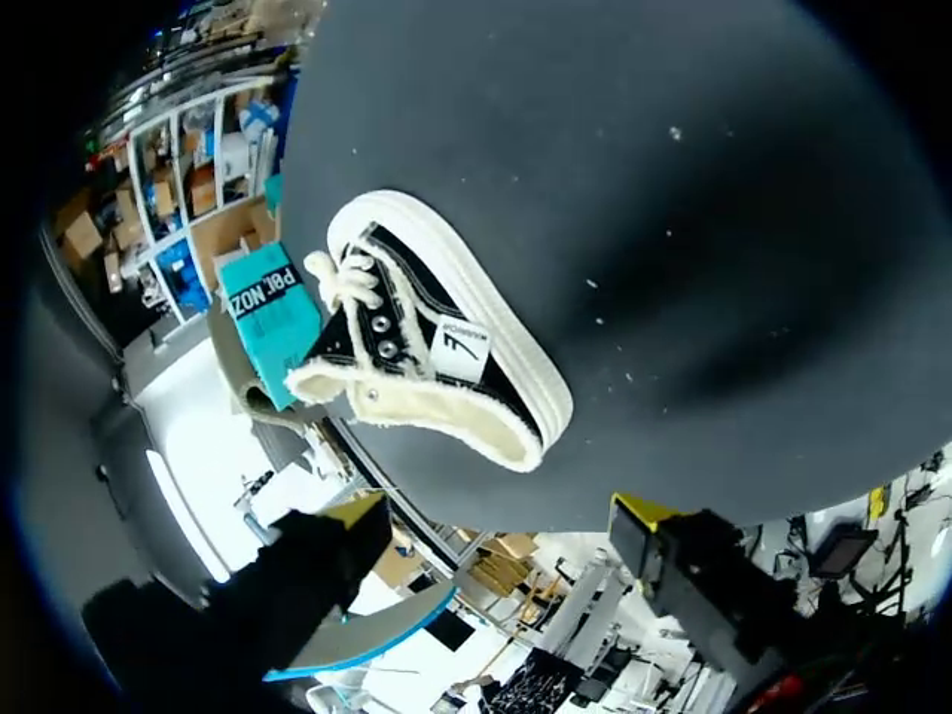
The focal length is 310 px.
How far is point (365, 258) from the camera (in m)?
0.192
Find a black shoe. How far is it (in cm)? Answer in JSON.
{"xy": [433, 359], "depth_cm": 18.2}
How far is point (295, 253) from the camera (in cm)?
44.8
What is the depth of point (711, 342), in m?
0.133
